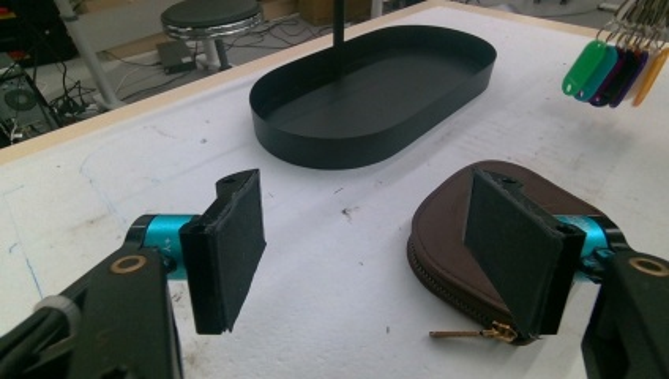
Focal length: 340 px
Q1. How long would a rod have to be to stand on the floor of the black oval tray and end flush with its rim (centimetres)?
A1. about 2.9 centimetres

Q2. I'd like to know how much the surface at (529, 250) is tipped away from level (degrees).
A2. about 85 degrees

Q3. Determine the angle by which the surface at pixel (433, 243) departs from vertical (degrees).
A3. about 87 degrees

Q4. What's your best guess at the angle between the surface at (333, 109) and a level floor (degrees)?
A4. about 1 degree

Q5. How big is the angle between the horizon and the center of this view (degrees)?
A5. about 42 degrees

